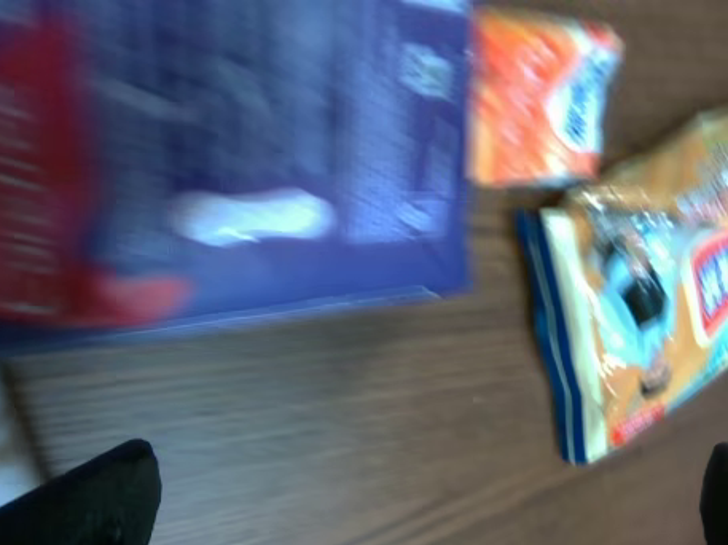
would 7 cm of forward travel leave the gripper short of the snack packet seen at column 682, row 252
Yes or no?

Yes

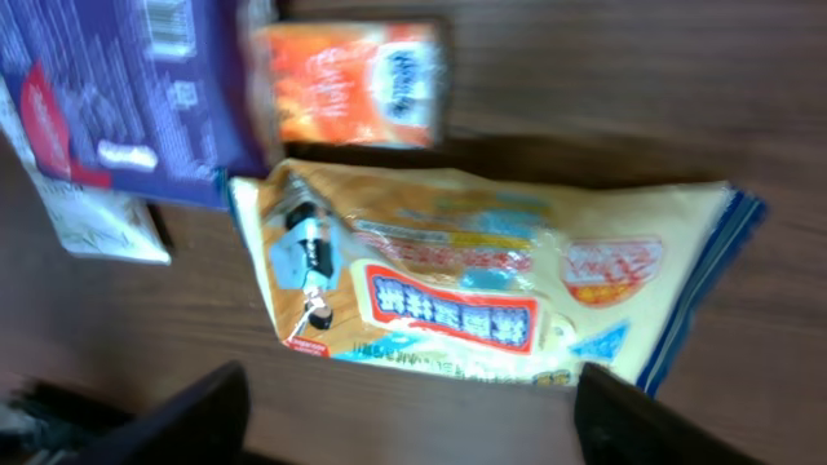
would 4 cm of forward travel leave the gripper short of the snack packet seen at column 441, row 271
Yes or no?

Yes

